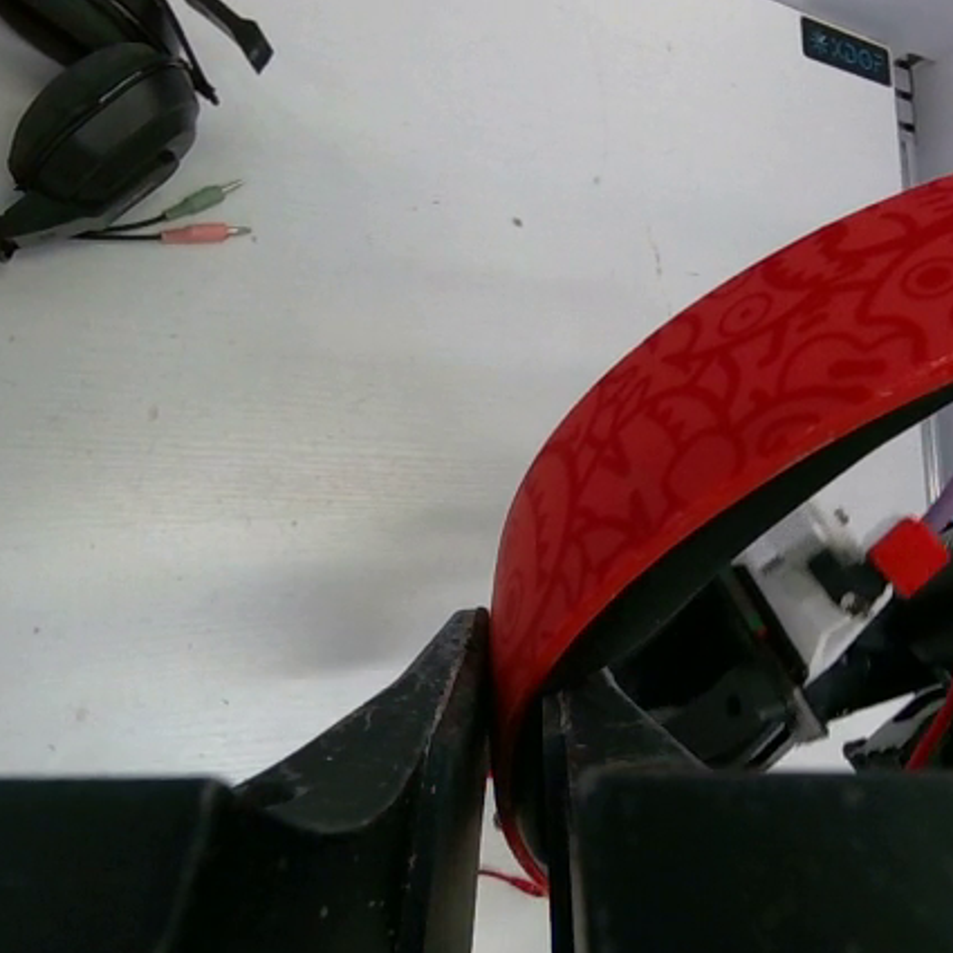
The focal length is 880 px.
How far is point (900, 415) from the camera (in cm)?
8.8
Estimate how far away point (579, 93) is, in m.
0.590
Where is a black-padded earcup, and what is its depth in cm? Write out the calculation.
Position in the image: (117, 113)
Opposite edges: (17, 178), (187, 75)
Size in the image = sqrt((187 - 17)^2 + (178 - 75)^2) = 199 px
True size ≈ 8.8 cm
Distance = focal length * true size / size in the image = 880 * 8.8 / 199 = 38.9 cm
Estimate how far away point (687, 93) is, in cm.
64.0
